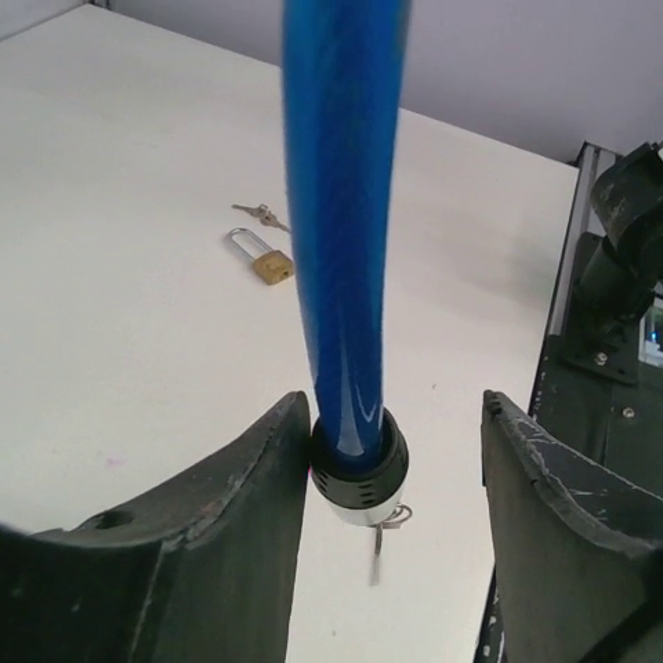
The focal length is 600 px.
Question: What's the distance from the claw tips to the padlock at (271, 261), in centimeters? Tell me briefly.
Answer: About 40.1cm from the padlock at (271, 261).

